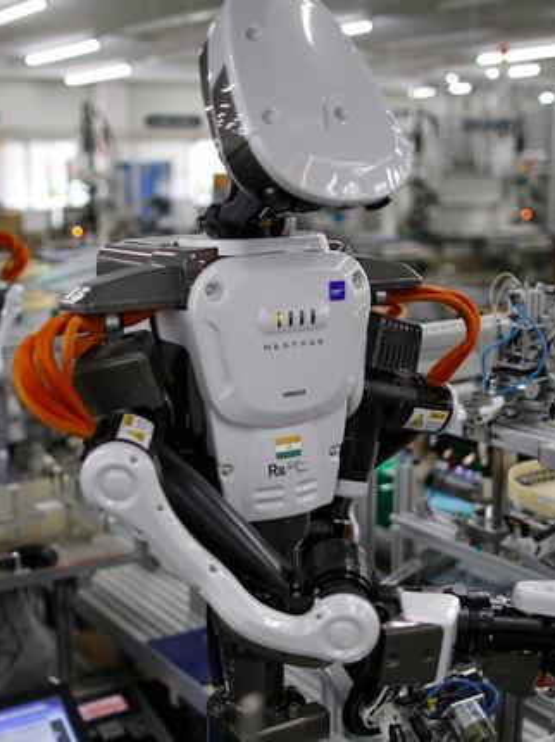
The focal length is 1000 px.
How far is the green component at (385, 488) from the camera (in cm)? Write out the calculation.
Endpoints: (386, 460), (384, 527)
Real span ≈ 27.0 cm
Span in pixels = √((386 − 384)² + (527 − 460)²) = 67 px
Distance = focal length × real span ÷ span in pixels = 1000 × 27.0 ÷ 67 = 403.0 cm
